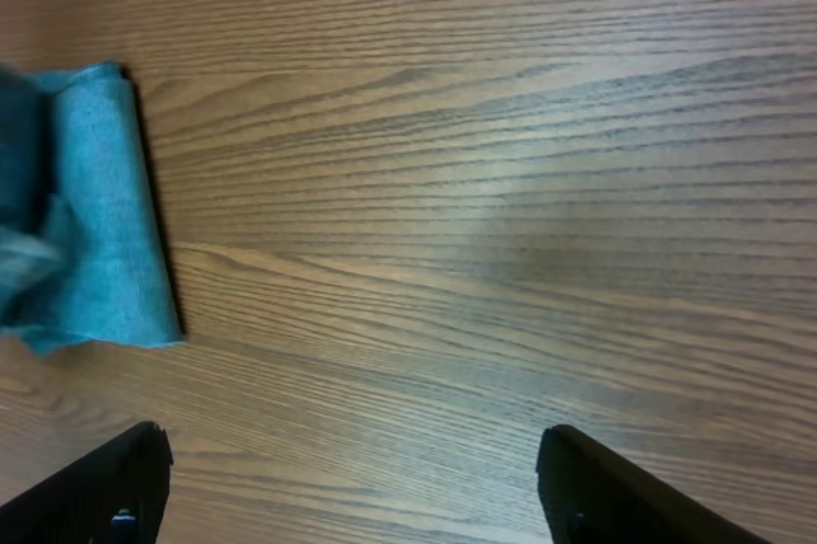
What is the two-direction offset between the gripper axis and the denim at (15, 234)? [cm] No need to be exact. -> 25cm to the left, then 5cm down
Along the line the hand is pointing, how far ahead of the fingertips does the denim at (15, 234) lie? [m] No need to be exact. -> about 0.26m
